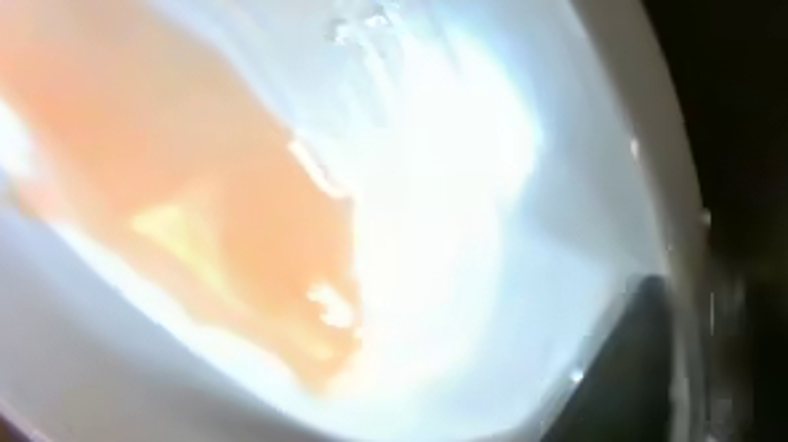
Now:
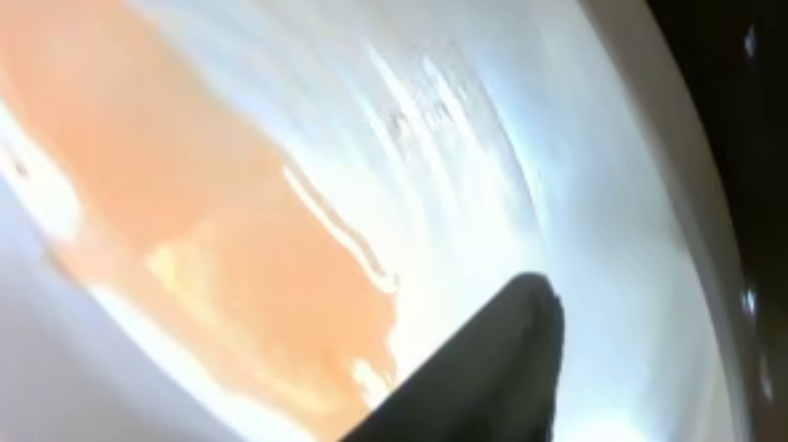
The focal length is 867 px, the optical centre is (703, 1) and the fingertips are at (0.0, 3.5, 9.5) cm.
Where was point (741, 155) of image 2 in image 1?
[700, 38]
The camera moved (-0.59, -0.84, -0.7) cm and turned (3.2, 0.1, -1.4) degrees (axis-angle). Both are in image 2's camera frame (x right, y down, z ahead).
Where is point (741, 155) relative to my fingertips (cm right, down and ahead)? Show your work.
Match in image 1: (700, 38)
Lens distortion: small
Without the rotation = (700, 38) rotated by (-3.2, -0.1, 1.4) degrees = (697, 87)
Disparity in y = 87 - 155 = -68 px
Pixels from centre = 87 - 1 = 86 px
Depth = (focal length · move down - pixels from centre · move ahead) / disparity = (867 · (-0.84) - 86 · (-0.7)) / (-68) = (-728.28 - (-60.2)) / (-68) = -668.08 / (-68) = 9.8 cm
Right of the camera = (x - centre x) · depth / focal length = (741 - 703) · 9.8 / 867 = 0.4 cm
Down from the camera = (y - centre y) · depth / focal length = (155 - 1) · 9.8 / 867 = 1.7 cm
From the fingertips = (right, down, depth) - fingertips = (0.4, 1.7, 9.8) - (0.0, 3.5, 9.5) = (0.4, -1.8, 0.3) cm
If I closed now, would that point be between the fingertips? maybe
